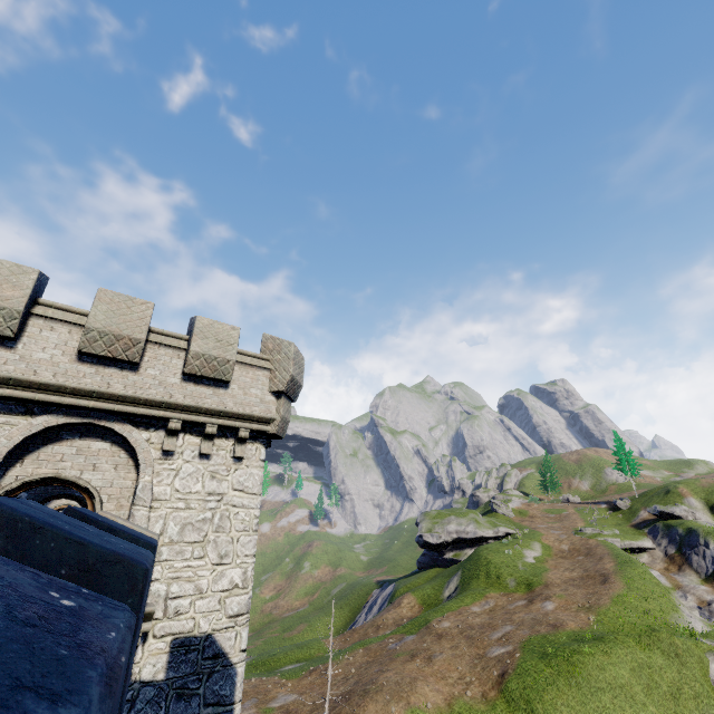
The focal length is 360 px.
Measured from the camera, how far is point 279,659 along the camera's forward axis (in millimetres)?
34250

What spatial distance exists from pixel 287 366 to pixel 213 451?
350cm

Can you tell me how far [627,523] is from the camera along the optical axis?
49.6 meters

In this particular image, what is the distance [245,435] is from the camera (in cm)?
1116

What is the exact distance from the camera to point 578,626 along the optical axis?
995 inches

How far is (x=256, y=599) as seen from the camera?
71.1 m

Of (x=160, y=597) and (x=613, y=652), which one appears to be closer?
(x=160, y=597)

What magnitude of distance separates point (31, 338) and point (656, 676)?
33051mm

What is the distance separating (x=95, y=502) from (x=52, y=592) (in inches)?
391

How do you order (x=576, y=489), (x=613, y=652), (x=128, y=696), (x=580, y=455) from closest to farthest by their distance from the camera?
(x=128, y=696), (x=613, y=652), (x=576, y=489), (x=580, y=455)

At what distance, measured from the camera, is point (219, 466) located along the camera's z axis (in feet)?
35.2

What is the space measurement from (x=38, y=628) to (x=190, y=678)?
11.1m

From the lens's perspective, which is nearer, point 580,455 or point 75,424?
point 75,424

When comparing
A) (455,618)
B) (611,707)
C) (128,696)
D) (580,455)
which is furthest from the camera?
(580,455)

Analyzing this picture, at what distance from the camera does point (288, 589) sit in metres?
72.6

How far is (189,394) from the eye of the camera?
412 inches

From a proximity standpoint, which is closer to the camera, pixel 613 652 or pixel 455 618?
pixel 613 652

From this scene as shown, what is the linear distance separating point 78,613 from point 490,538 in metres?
55.9

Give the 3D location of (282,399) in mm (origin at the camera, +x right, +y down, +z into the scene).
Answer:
(-2503, 1449, 12047)

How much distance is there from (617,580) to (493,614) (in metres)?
11.1

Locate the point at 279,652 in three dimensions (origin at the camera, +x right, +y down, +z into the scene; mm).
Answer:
(-7832, 29808, 36062)

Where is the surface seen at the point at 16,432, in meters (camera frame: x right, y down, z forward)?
(-7.92, 1.75, 8.30)

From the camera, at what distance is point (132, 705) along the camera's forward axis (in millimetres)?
7977
